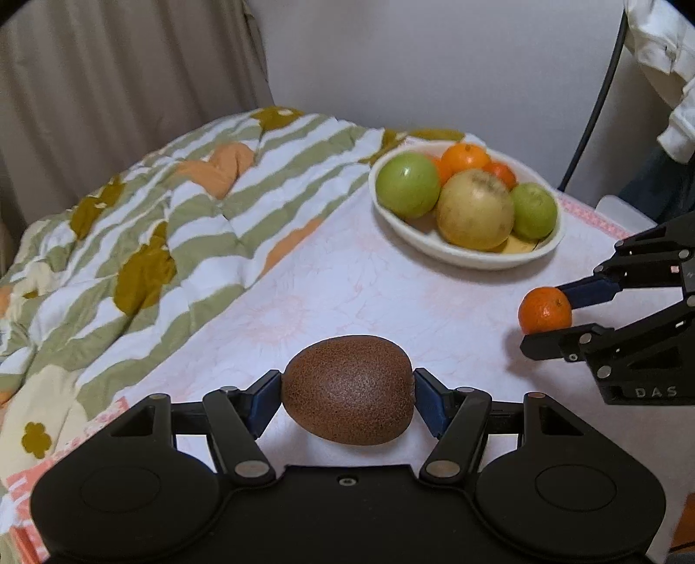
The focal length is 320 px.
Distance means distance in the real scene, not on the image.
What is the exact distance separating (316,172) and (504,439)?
667 millimetres

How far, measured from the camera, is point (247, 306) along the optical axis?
10.72 inches

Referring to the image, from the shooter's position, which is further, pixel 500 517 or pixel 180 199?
pixel 180 199

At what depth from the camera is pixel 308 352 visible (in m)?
0.144

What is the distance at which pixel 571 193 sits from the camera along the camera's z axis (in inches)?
26.95

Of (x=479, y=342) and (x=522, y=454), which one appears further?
(x=479, y=342)

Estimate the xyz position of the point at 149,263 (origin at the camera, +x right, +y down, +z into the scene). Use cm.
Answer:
(-36.8, -7.3, 51.8)

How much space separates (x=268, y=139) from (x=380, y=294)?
2.484 feet

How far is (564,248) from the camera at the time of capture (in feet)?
0.906

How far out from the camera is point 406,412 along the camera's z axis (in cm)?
13.2

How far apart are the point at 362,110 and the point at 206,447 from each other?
1.083 metres

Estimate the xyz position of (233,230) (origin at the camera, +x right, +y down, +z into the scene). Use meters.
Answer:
(-0.227, -0.144, 0.603)

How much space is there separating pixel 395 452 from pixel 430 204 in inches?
7.52

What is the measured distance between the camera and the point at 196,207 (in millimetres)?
590

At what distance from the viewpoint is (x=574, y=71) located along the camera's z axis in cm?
46.5

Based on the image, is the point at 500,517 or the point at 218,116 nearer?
the point at 500,517

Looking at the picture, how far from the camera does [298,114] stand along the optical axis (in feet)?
3.034

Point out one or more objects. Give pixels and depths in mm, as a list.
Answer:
- brown kiwi [350,388]: 128 mm
- white bowl [474,256]: 228 mm
